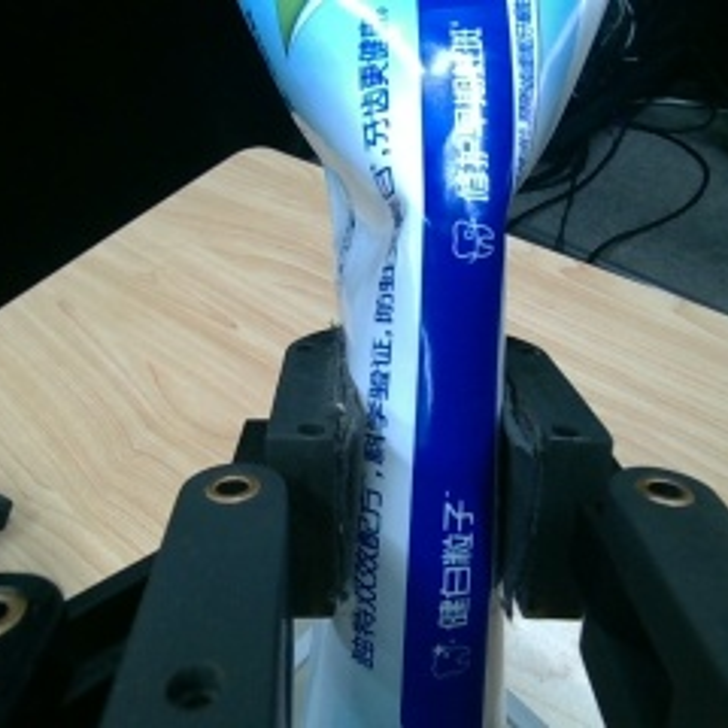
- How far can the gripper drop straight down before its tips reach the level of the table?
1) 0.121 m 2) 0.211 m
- 2
